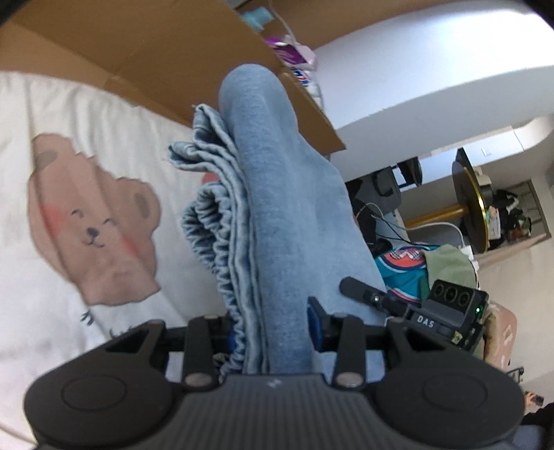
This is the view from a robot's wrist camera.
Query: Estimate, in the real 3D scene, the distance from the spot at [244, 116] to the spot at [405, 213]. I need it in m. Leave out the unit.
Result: 2.348
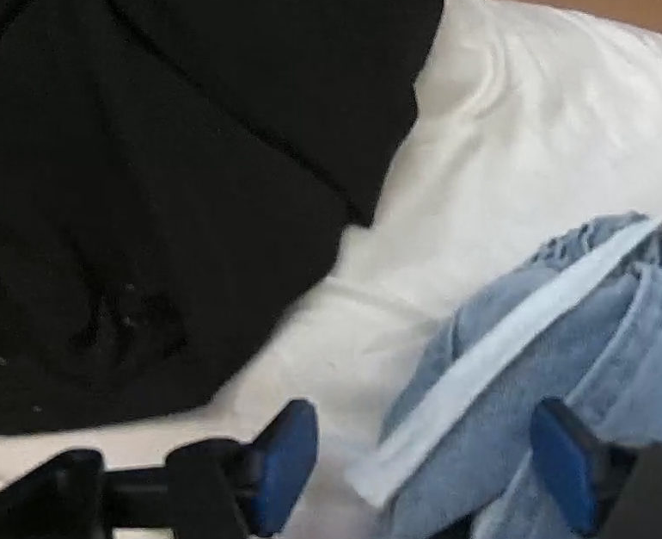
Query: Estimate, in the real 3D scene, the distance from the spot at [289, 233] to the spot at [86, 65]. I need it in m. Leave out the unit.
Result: 0.084
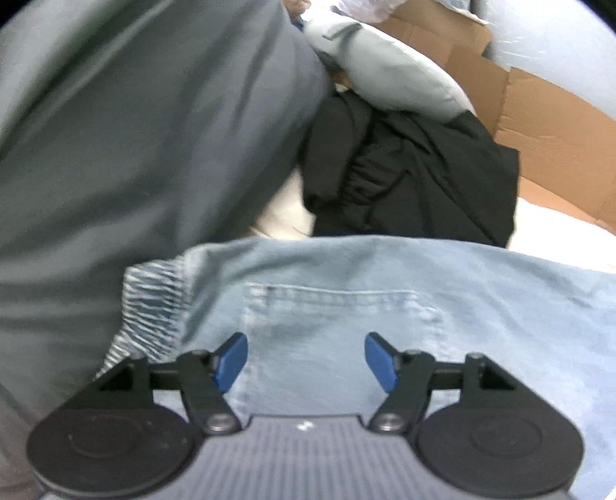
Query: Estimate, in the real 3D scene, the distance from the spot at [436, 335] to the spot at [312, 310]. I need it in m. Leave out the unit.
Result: 0.096
